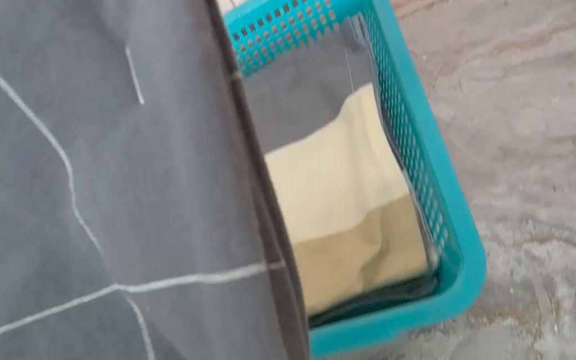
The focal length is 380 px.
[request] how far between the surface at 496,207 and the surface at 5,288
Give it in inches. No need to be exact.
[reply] Looks like 13 in.
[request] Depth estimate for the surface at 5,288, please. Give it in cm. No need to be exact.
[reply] Maybe 11 cm.
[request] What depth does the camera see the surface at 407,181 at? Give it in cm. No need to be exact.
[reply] I'd say 31 cm.
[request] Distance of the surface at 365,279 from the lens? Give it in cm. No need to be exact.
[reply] Close to 28 cm.
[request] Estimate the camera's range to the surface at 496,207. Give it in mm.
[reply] It's roughly 324 mm from the lens.
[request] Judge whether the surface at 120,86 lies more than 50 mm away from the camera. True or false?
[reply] true
